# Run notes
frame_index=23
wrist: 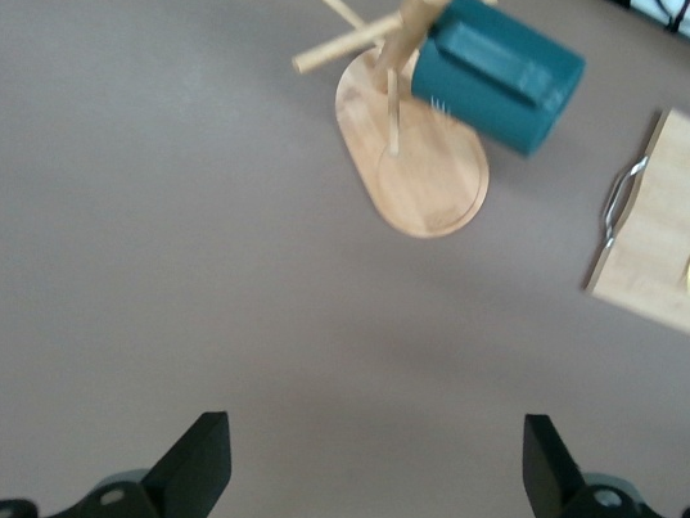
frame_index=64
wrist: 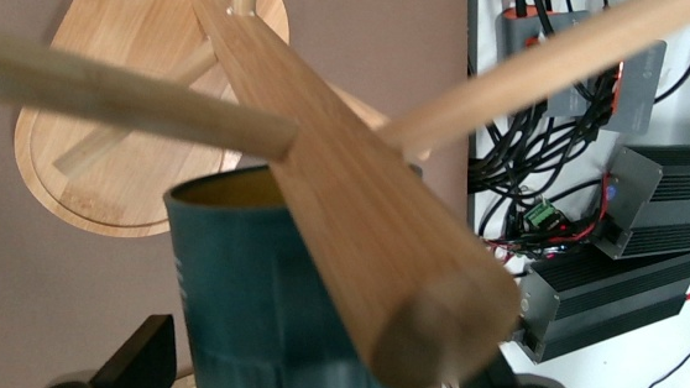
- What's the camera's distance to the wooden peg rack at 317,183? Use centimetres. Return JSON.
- {"estimate_cm": 8.8}
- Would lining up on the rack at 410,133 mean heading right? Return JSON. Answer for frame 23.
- {"estimate": true}
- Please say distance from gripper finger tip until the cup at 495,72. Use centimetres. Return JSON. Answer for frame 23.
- {"estimate_cm": 23.5}
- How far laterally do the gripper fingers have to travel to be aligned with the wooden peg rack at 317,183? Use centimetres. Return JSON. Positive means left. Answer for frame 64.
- {"left_cm": -0.5}
